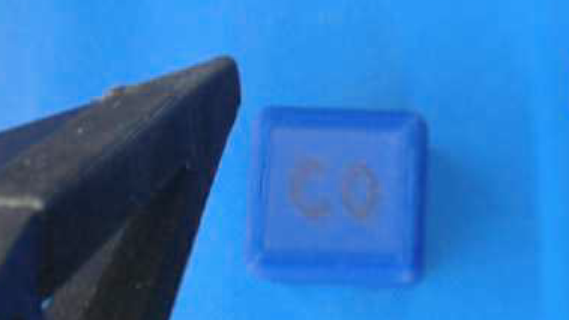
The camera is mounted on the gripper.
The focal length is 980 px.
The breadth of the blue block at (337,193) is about 4 cm.
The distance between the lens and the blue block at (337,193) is 22 cm.
